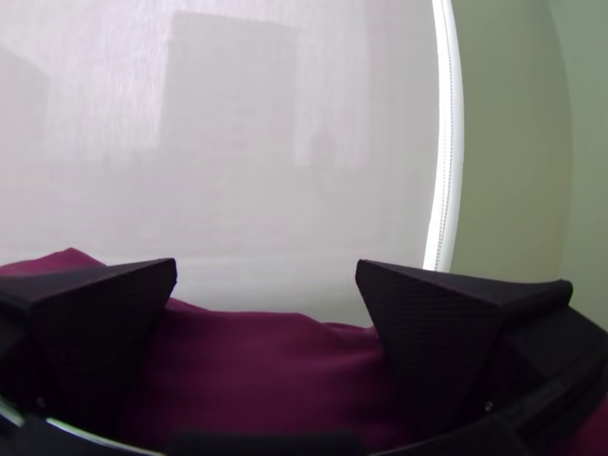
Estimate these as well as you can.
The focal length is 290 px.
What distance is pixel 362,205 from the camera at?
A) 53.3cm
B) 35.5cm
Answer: B) 35.5cm
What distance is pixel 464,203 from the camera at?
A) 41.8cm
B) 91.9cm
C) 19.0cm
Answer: A) 41.8cm
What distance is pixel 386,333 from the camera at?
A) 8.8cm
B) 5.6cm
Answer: A) 8.8cm
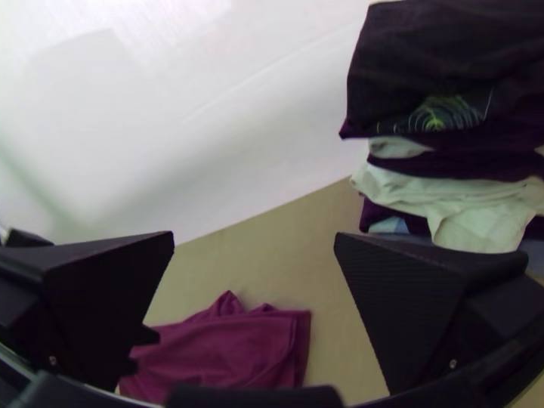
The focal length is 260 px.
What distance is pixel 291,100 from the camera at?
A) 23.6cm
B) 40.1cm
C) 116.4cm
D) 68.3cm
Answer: B) 40.1cm
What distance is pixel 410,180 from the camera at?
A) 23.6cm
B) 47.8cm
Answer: A) 23.6cm
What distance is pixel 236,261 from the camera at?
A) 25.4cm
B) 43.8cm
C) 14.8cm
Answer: B) 43.8cm
